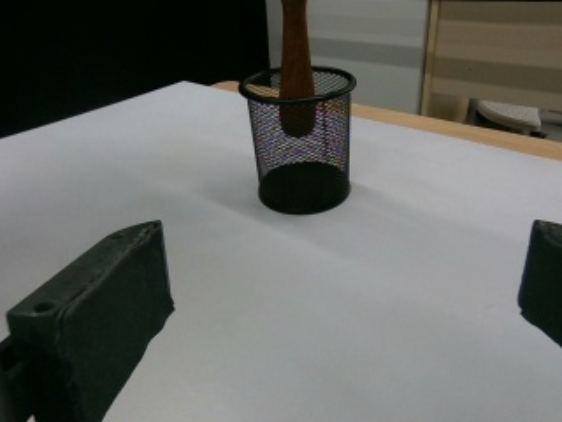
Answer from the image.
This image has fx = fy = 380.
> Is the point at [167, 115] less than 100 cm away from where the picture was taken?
yes
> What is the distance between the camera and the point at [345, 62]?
159.8 cm
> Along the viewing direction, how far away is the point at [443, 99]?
158.3 cm
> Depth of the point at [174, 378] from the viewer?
20.2 cm
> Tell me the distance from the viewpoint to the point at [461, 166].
35.8 cm
